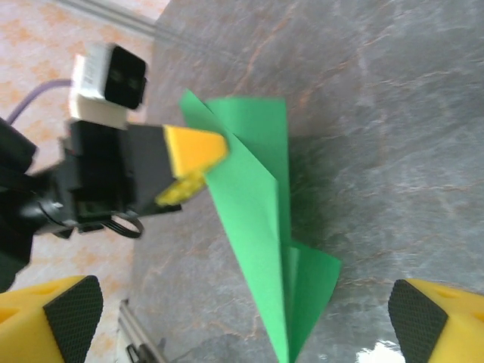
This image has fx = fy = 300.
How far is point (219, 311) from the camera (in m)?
0.356
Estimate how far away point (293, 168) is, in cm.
27.5
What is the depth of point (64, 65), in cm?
70.1
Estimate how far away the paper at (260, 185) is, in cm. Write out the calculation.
Real size ≈ 16.6 cm
Edges: (230, 98), (311, 329)
Apparent size = √((311 − 230)² + (329 − 98)²) = 245 px
Depth = focal length × real size ÷ apparent size = 300 × 16.6 ÷ 245 = 20.3 cm
